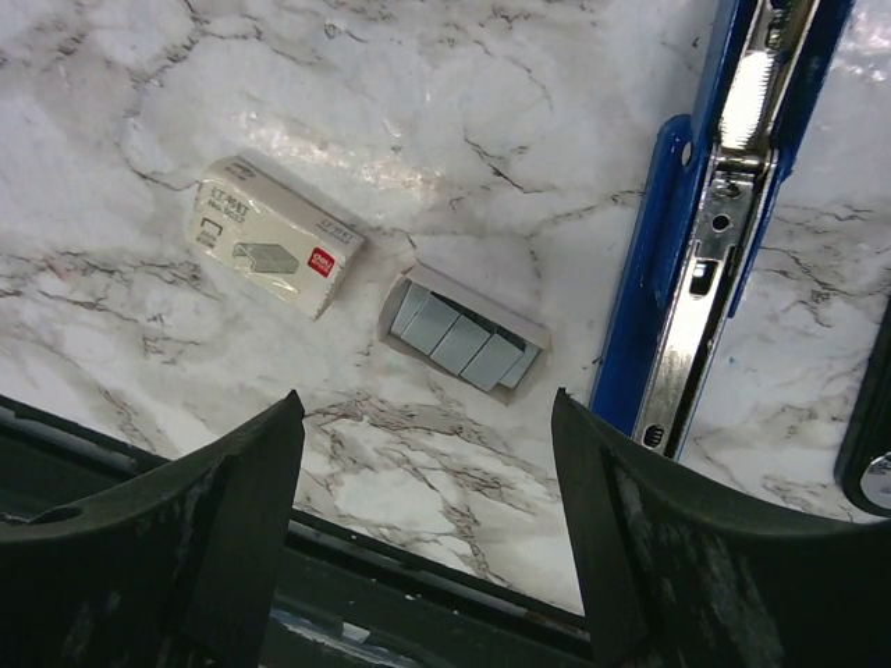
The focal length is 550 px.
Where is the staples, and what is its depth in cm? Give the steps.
Location: (458, 338)
Opposite edges: (446, 336), (473, 355)
Size in pixels = √((473 − 446)² + (355 − 336)²) = 33 px
Actual size ≈ 1.2 cm
Distance from the camera = focal length × actual size ÷ size in pixels = 550 × 1.2 ÷ 33 = 20.0 cm
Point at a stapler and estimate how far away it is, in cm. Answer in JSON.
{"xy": [696, 265], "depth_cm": 14.4}
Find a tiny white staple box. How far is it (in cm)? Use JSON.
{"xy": [273, 251], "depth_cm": 18.5}
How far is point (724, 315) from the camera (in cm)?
15.1
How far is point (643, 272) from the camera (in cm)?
16.8
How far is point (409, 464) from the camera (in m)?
0.242
